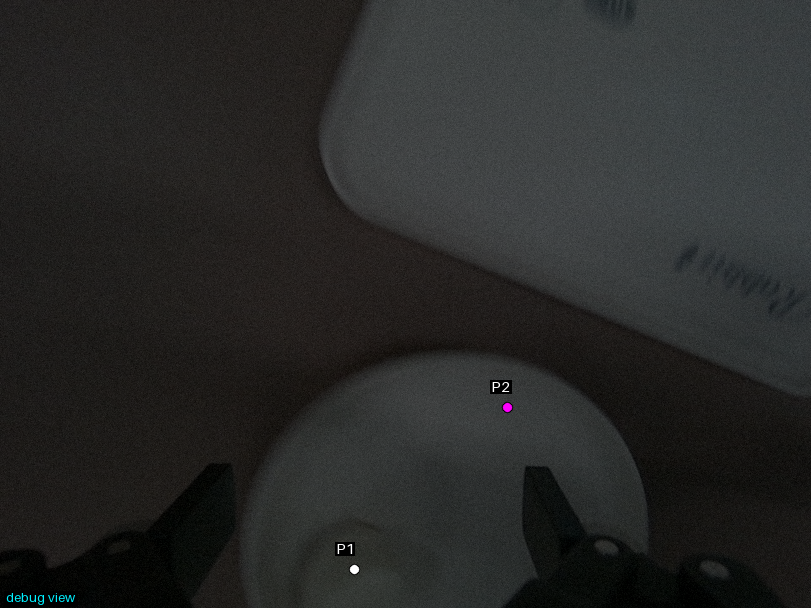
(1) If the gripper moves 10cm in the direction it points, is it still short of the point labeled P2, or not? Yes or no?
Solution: No
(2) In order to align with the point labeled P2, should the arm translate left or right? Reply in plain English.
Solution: Relative to my fingers, the point labeled P2 is on my right.
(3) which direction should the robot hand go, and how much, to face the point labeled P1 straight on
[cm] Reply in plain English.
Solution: To line the gripper up with the point labeled P1, it should move 1.7cm to the left and 7.0cm down.
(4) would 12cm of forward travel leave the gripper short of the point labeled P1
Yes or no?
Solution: No
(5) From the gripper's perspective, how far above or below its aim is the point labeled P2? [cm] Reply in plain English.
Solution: The up/down offset of the point labeled P2 from the tool axis, in the end effector's frame, is 0.7cm up.
